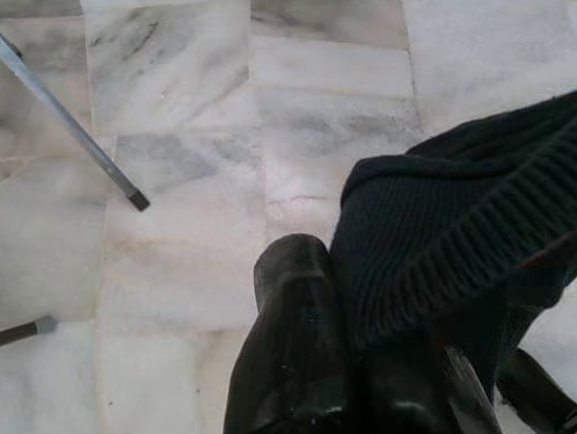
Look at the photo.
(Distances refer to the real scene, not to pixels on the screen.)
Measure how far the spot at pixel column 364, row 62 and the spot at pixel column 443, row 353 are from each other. 90.0 centimetres
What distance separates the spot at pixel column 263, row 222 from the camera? 78.0 centimetres
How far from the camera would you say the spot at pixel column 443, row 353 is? 6.4 centimetres
